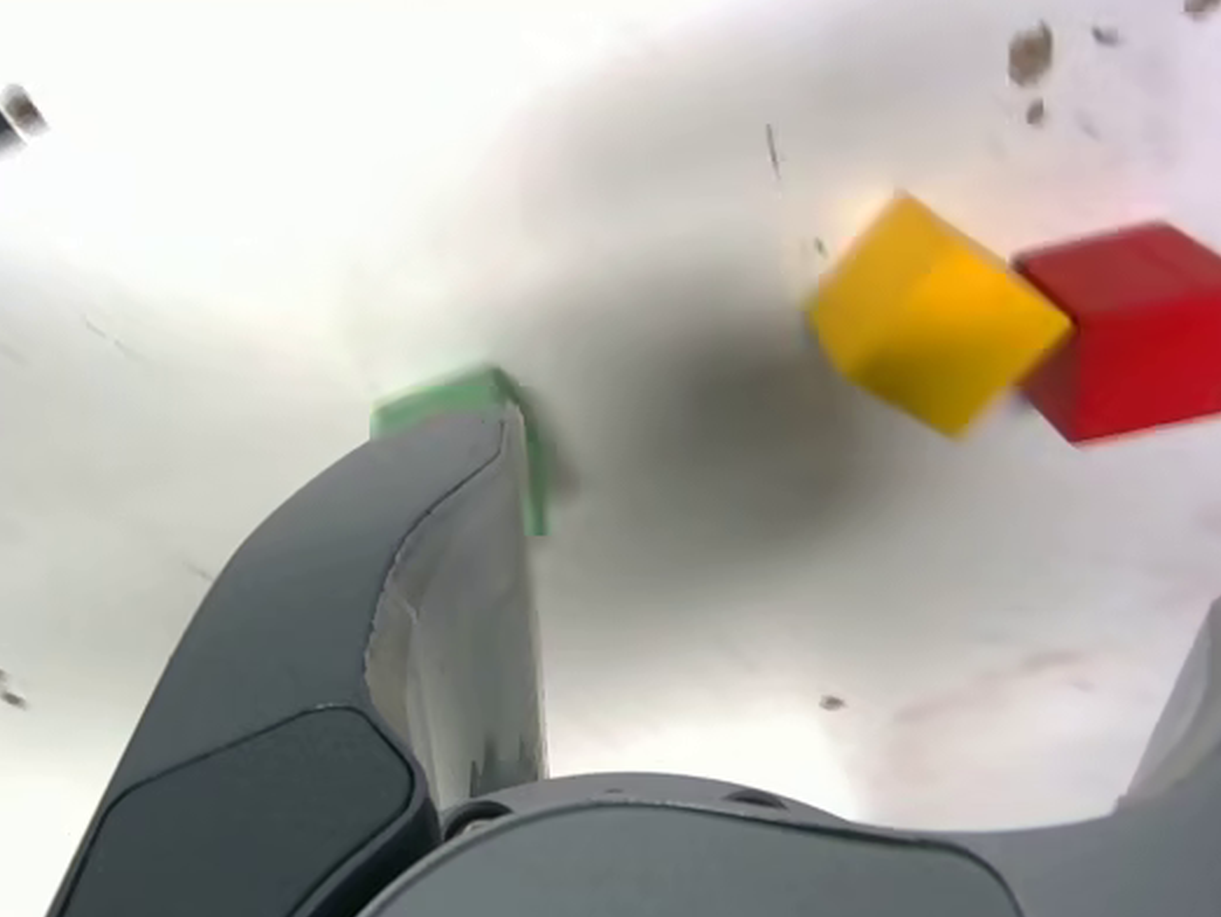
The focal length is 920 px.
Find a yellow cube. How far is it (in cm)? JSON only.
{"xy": [922, 316], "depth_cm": 22.0}
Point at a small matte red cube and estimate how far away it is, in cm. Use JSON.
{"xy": [1156, 305], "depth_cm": 22.1}
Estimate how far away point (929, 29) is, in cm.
21.8
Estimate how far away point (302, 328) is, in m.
0.265
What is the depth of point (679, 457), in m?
0.292
